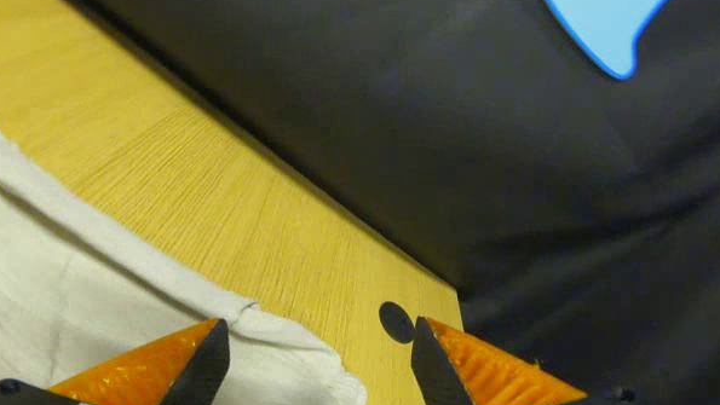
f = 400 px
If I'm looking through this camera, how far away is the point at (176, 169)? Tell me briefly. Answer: 0.309 m, roughly.
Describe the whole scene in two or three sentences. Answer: A tilted view shows a yellowish wooden surface with a pale cloth lying across it at the lower left. Dark material fills the upper right, with part of a bright blue object showing at the top edge. Two orange and black gripper fingers reach in from the bottom.
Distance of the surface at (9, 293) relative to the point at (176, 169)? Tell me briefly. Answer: Around 0.202 m.
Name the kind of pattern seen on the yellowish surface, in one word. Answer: Woodgrain
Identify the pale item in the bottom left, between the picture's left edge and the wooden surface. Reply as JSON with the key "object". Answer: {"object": "cloth"}
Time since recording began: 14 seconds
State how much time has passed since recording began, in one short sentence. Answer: 14 seconds have passed since recording began.
